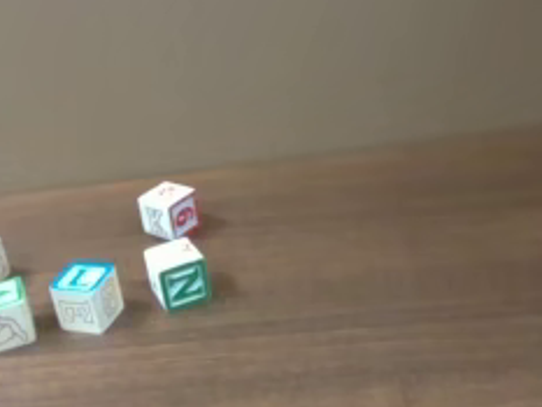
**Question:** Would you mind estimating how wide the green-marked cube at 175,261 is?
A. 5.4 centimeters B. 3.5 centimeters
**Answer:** B

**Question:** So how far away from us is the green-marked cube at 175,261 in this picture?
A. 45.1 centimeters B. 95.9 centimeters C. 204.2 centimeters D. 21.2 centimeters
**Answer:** A

